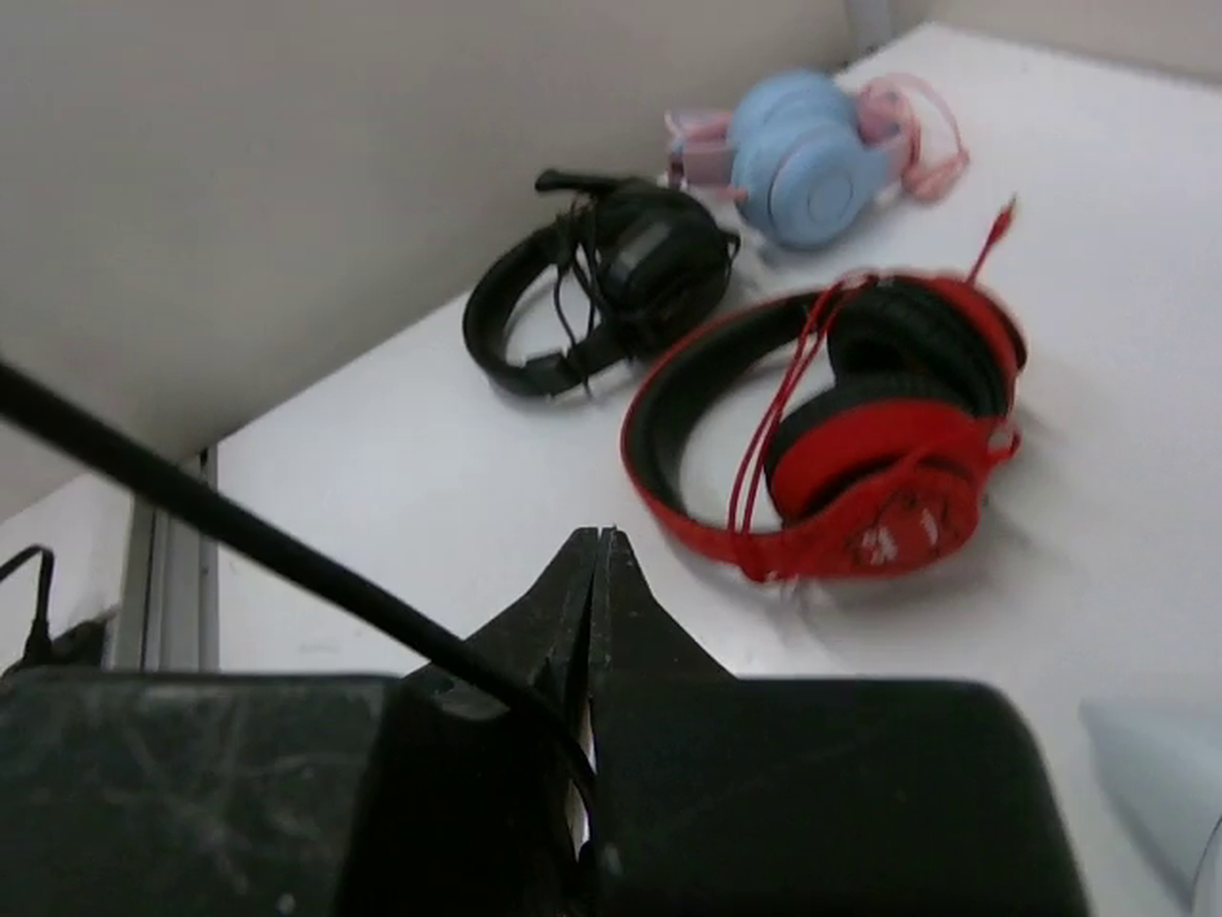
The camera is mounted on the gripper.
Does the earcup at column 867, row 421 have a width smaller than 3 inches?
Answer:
yes
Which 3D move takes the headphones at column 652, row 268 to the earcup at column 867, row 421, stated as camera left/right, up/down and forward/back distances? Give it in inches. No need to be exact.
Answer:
3 inches to the right, 4 inches down and 6 inches back
